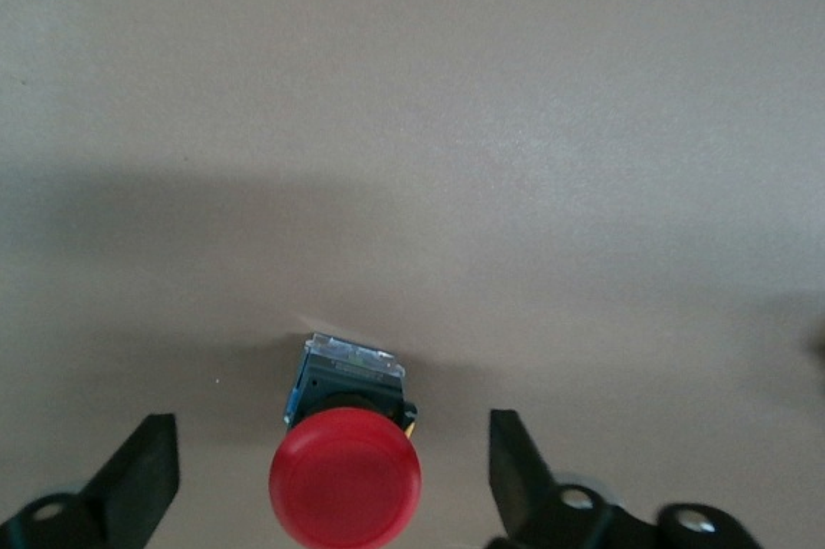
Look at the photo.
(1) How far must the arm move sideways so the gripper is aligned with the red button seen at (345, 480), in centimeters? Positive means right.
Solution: 0.4
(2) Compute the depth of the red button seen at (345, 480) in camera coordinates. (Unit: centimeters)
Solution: 13.5
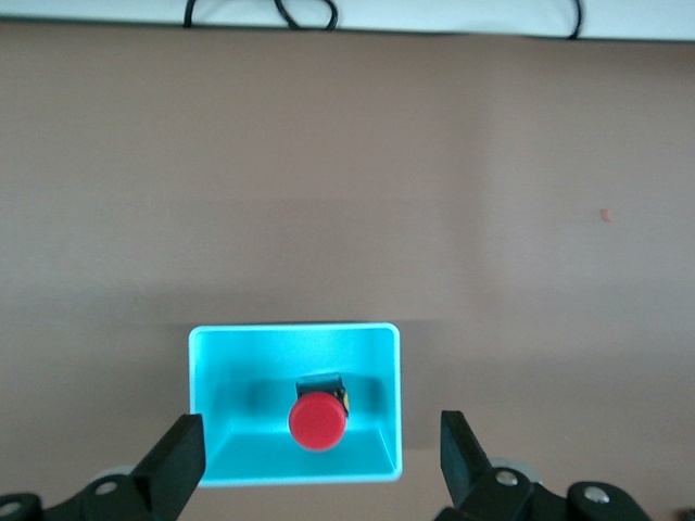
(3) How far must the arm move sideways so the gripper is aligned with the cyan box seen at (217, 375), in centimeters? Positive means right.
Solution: -9.6
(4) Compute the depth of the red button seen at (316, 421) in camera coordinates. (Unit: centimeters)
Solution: 27.7
